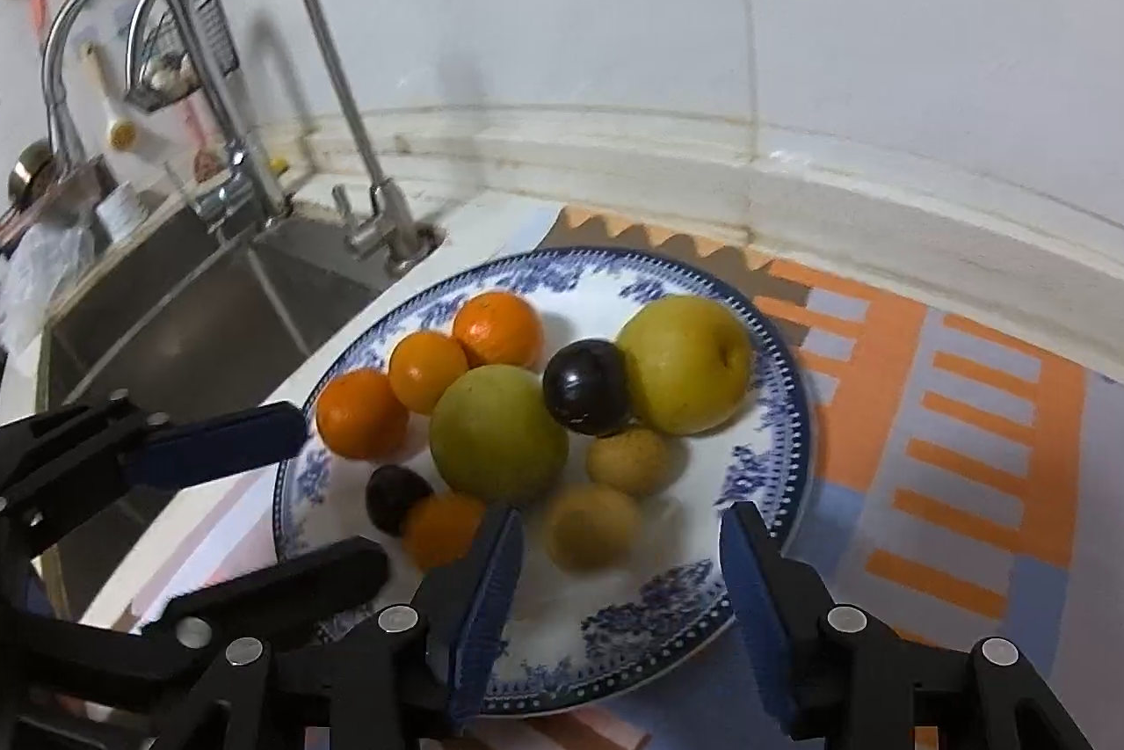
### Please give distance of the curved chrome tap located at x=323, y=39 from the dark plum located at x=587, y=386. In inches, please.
Approximately 10.4 in.

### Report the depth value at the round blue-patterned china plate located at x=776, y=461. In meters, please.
The camera is 0.172 m from the round blue-patterned china plate located at x=776, y=461.

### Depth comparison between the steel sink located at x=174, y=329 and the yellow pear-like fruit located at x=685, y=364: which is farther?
The more distant is the steel sink.

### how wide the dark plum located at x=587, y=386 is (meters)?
It's about 0.028 m across.

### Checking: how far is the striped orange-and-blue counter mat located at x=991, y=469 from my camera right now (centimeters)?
I'd estimate 16.5 cm.

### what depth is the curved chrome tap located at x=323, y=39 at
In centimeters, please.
I'd estimate 23.6 cm.

